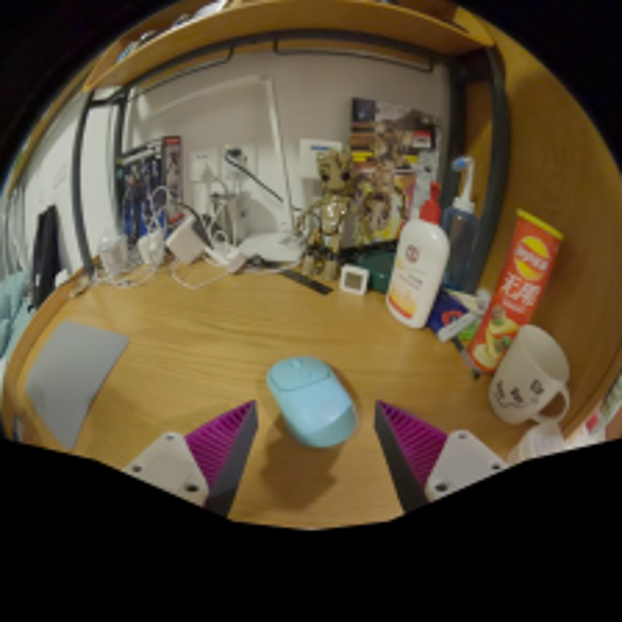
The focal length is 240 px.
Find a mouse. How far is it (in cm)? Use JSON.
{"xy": [315, 406], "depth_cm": 19.4}
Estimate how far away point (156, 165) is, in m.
0.399
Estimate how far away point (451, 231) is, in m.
0.353
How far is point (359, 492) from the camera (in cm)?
15.5
